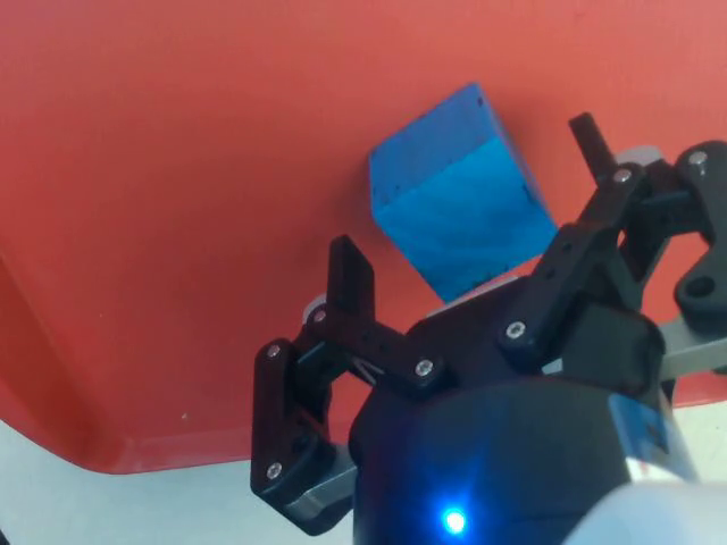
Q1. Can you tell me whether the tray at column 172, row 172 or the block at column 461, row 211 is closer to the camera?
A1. the block

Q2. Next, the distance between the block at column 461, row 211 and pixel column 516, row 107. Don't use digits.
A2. six centimetres

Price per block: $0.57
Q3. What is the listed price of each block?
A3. $0.57 per block

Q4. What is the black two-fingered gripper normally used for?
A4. It is used for grasping and moving objects.

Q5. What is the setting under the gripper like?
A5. There is a red tray with raised edges on a pale surface.

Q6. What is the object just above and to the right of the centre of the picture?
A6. A blue cube-shaped block

